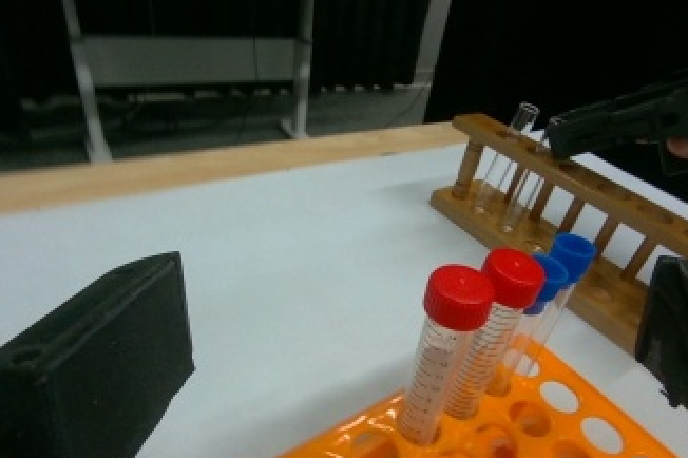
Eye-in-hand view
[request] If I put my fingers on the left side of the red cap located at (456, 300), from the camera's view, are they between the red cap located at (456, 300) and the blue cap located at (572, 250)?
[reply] no
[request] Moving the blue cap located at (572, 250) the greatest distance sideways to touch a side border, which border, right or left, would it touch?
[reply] left
